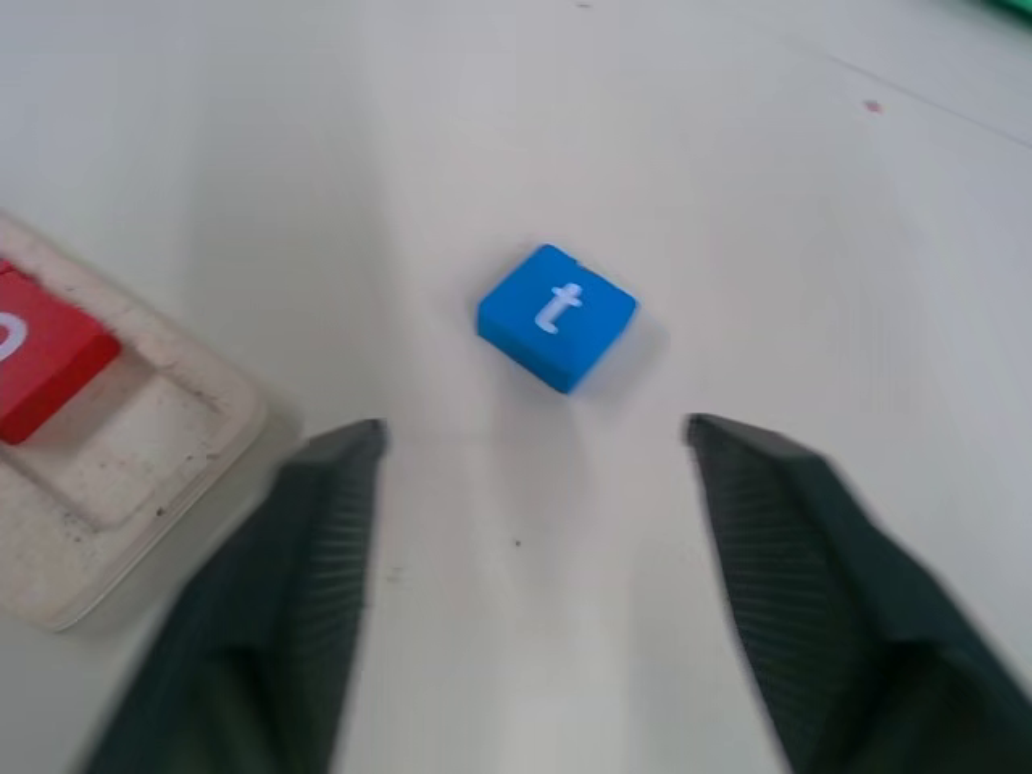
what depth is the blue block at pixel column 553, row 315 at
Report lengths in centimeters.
About 16.3 cm.
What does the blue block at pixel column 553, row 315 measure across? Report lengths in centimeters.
About 3.2 cm.
